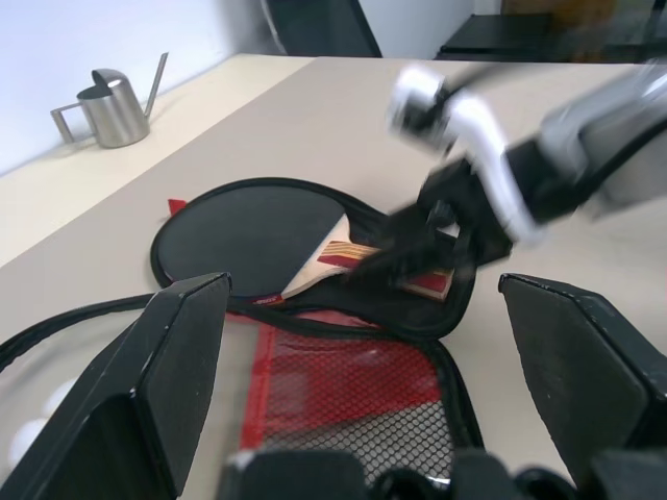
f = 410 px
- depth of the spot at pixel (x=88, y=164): 55.2 centimetres
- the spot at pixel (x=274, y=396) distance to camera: 23.6 centimetres
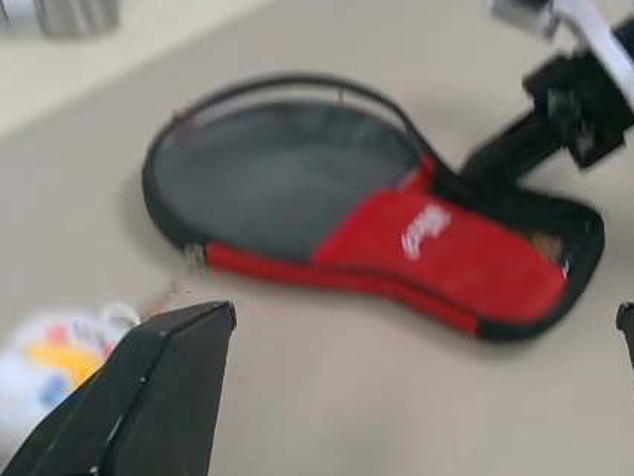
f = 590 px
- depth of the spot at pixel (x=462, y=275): 27.1 centimetres
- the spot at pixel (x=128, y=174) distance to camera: 39.9 centimetres
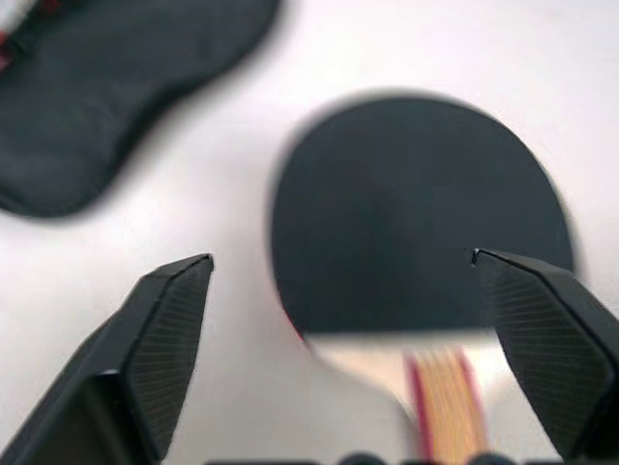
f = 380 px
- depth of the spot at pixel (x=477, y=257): 10.6 centimetres
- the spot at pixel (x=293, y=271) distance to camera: 18.3 centimetres
